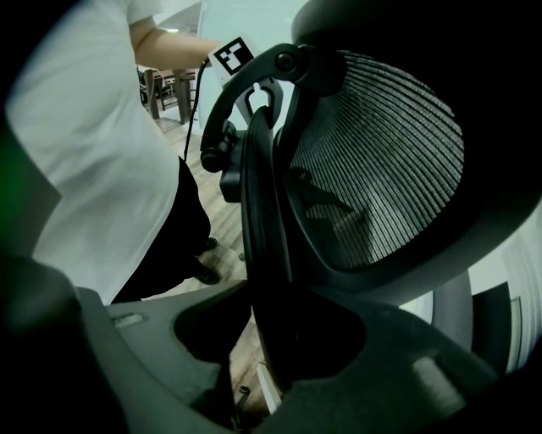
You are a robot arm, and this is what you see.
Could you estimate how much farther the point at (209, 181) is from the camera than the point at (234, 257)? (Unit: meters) approx. 0.40 metres
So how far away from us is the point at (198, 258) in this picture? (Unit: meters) approx. 1.08 metres
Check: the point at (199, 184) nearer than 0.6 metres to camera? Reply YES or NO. NO
